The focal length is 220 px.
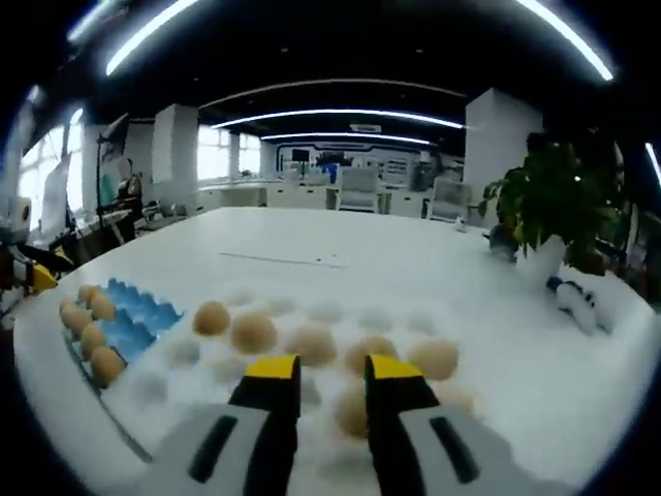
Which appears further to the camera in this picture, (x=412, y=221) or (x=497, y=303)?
(x=412, y=221)

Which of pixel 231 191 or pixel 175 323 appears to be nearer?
pixel 175 323

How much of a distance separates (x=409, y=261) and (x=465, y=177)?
355.7 centimetres

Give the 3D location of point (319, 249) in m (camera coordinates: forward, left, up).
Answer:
(0.496, 0.032, 0.014)

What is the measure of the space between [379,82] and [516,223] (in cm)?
382.0

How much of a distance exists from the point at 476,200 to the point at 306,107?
13.491 ft

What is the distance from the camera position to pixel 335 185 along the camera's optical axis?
8.582ft

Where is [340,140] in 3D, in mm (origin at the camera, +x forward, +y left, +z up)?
(6022, -207, 3573)

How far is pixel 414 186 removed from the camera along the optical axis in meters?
2.947

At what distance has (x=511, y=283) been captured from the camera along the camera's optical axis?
35.1 centimetres

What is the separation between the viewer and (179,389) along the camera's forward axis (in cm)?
11.0

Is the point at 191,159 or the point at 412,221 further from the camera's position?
the point at 191,159

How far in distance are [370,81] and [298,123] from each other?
366.5cm

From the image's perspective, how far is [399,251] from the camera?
50.8cm

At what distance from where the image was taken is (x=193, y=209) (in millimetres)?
3124

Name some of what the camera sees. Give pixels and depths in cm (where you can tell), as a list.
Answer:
- egg (351, 408): 11.1 cm
- blue tray (134, 305)
- plant pot (542, 258)
- white tray (331, 310): 23.5 cm

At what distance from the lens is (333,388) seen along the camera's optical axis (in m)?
0.136

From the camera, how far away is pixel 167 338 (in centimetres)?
15.3
